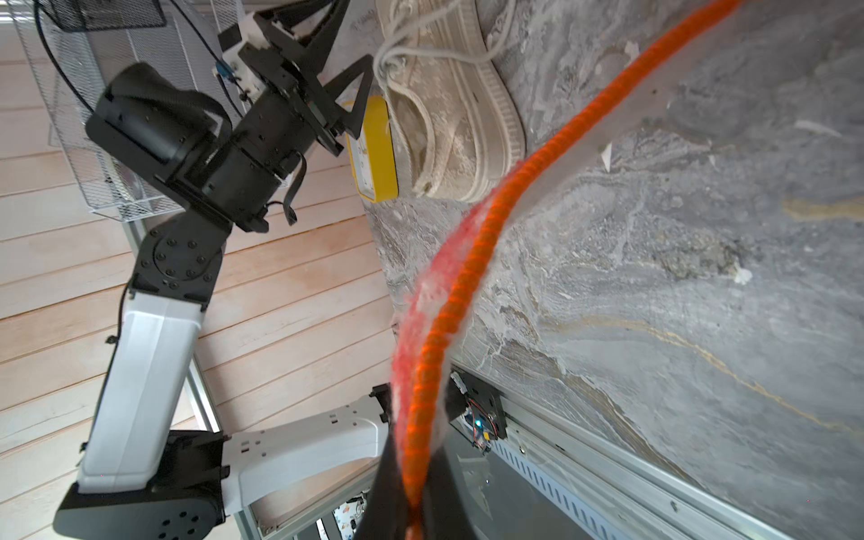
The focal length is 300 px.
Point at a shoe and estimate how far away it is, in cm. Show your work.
Location: (454, 117)
Opposite edges: (388, 103), (508, 95)
Span in pixels = sqrt((508 - 388)^2 + (103 - 95)^2) = 120 px
Physical span ≈ 10.0 cm
Distance = focal length * physical span / span in pixels = 300 * 10.0 / 120 = 25.0 cm
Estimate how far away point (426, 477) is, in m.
0.068
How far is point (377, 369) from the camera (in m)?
0.773
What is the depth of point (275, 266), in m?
0.667
